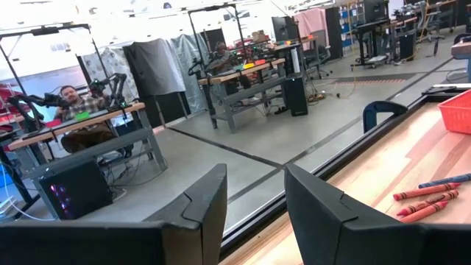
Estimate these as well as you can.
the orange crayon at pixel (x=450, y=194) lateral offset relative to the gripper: 278mm to the right
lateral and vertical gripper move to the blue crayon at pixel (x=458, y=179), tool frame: 311mm to the right / 123mm down
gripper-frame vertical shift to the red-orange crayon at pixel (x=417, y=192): 137mm down
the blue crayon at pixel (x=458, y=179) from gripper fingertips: 392mm
